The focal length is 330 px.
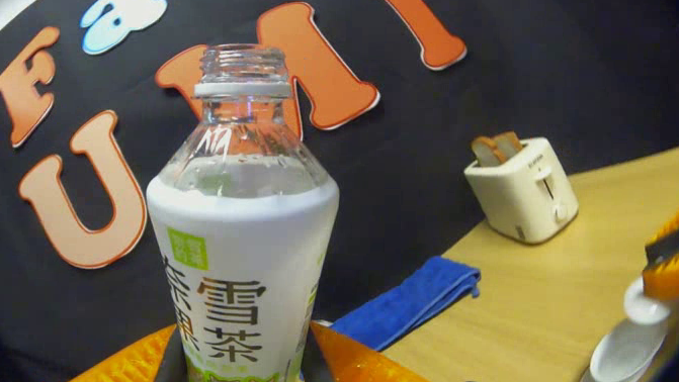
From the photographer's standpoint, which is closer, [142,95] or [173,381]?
[173,381]

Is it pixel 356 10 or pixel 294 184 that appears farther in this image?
pixel 356 10

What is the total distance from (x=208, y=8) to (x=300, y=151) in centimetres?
70.0

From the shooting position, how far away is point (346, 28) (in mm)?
603

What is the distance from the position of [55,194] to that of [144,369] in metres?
0.64

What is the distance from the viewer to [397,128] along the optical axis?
630 mm

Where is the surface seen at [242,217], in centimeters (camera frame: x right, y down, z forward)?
(-2.2, 0.7, 7.2)

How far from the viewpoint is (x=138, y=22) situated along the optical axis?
0.55m

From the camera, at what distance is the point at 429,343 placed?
0.41m

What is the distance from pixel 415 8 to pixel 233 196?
0.76m

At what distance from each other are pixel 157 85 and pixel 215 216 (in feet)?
1.99

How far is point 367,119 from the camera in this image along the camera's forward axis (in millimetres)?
609

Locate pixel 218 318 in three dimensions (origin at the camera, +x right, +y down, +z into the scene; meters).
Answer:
(-0.034, 0.044, 0.085)

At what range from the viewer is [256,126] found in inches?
3.31

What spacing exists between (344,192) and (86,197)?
19.88 inches

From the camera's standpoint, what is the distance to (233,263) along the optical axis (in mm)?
77

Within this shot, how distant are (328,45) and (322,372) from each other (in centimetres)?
63.2

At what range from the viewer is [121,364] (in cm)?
8.1

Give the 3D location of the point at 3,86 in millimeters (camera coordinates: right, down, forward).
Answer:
(-902, -354, 485)

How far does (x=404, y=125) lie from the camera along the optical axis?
0.63m
